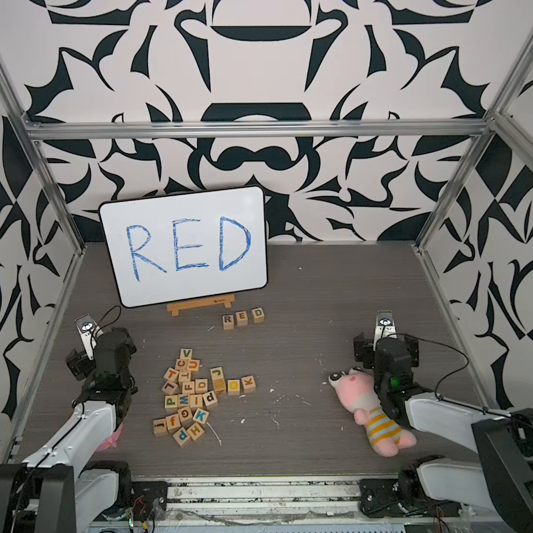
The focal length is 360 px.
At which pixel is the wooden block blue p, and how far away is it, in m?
(181, 435), 0.817 m
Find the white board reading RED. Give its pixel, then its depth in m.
(175, 248), 0.953 m
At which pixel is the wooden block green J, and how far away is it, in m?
(216, 373), 0.906 m
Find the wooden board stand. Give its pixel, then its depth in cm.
(175, 308), 100.2 cm
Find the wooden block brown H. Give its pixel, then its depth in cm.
(195, 431), 81.9 cm
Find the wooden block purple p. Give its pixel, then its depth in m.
(210, 400), 0.866 m
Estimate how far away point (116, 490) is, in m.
0.644
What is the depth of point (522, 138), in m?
0.829
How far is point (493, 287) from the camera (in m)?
0.946
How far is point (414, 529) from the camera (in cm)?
72.9
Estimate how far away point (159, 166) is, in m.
1.050
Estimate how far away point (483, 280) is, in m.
0.985
